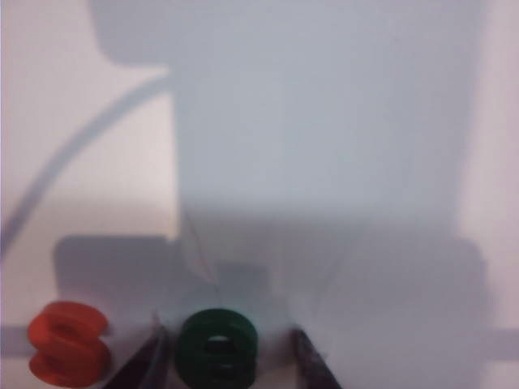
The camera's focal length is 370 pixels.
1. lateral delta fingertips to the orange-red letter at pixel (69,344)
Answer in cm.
left by 4.2 cm
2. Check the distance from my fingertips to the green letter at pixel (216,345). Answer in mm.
approximately 6 mm
